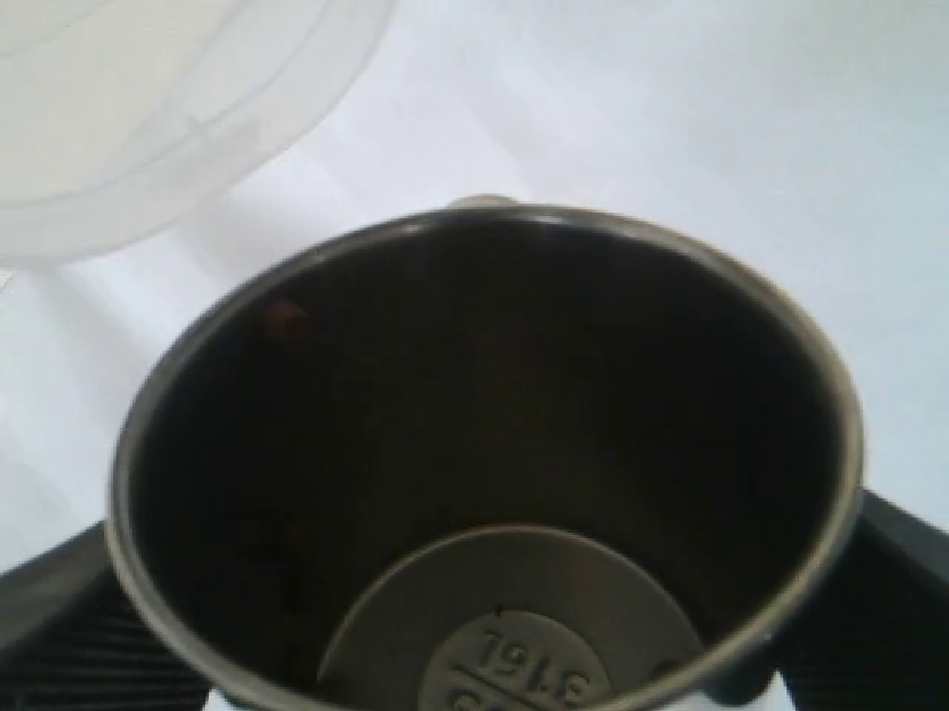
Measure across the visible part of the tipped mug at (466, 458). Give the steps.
True span ~ 8.0 cm
Edges: (114, 458), (863, 458)
Apparent span = 863 - 114 = 749 px
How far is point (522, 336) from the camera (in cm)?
11.9
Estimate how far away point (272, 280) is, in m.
0.105
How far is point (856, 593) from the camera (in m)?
0.079
